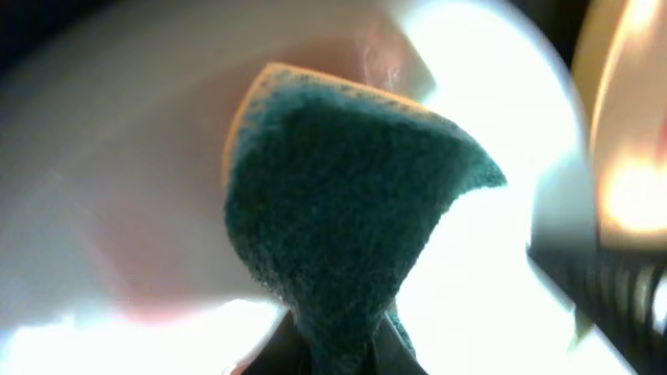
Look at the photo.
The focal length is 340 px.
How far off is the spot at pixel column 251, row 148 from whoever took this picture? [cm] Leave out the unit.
7.1

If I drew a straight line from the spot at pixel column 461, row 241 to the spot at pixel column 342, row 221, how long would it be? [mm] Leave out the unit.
73

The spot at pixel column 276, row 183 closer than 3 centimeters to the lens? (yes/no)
no

